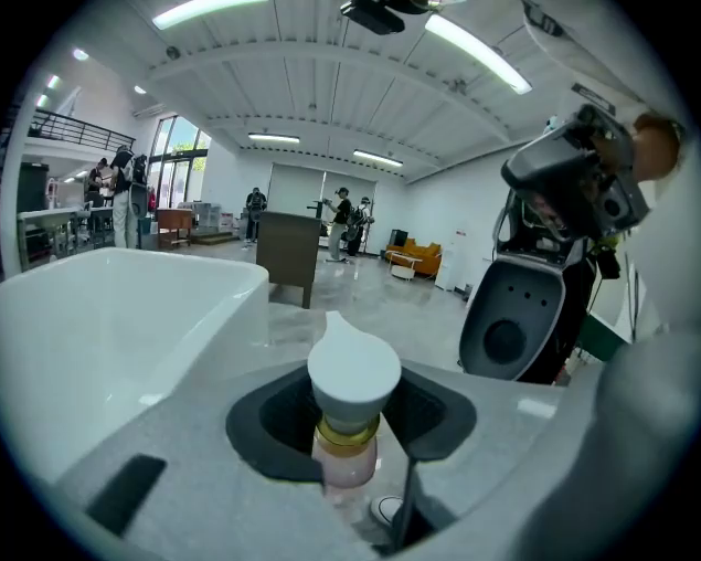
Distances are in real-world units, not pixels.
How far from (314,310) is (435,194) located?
4437mm

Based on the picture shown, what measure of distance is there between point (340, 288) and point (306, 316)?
0.82 m

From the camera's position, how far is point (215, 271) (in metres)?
0.38

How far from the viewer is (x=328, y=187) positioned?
14.834 feet

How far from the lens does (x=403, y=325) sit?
1.43 m

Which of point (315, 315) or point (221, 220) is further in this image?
point (221, 220)

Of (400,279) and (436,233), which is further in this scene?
(436,233)

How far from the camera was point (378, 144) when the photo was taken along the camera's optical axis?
3.07 meters

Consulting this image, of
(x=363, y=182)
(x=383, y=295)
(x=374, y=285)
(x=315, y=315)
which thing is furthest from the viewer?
(x=363, y=182)

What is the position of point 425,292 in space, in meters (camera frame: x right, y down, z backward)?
(1.231, 0.193, -2.597)

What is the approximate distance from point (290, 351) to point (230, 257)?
8.091 feet

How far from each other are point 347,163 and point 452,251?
4.01 m

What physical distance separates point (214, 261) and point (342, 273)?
2457 mm

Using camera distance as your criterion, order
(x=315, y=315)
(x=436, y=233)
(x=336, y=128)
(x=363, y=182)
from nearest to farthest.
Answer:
(x=315, y=315) → (x=336, y=128) → (x=436, y=233) → (x=363, y=182)

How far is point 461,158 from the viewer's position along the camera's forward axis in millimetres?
2681

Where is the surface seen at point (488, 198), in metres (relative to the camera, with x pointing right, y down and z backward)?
(2.546, -1.509, -2.355)

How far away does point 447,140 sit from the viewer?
8.104 ft

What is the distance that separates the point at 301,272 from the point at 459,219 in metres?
3.51

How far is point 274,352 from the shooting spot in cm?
85.8

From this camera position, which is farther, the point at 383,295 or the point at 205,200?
the point at 205,200

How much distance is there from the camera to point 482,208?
249.5 cm

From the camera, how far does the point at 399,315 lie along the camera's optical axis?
5.272 ft

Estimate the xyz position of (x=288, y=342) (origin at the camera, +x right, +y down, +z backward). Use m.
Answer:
(-0.382, 0.388, -0.967)
